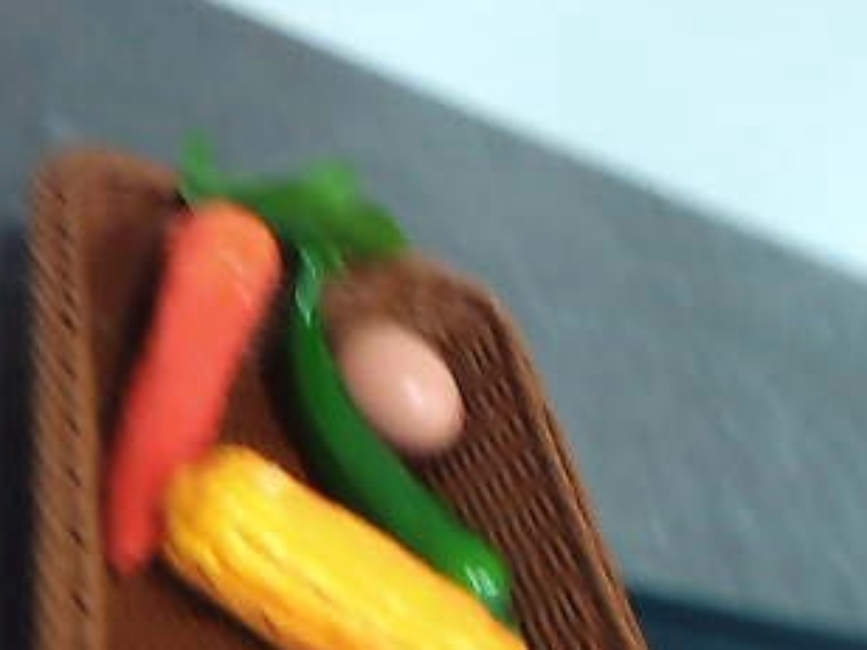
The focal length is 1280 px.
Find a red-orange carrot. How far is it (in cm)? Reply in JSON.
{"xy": [190, 361], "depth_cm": 41.5}
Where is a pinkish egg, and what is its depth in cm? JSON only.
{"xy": [403, 389], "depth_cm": 48.3}
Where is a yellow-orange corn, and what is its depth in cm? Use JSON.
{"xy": [358, 597], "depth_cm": 37.7}
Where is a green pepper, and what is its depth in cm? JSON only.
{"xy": [370, 460], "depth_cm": 45.7}
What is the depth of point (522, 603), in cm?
44.7
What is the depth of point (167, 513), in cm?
37.4
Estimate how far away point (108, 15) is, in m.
0.652
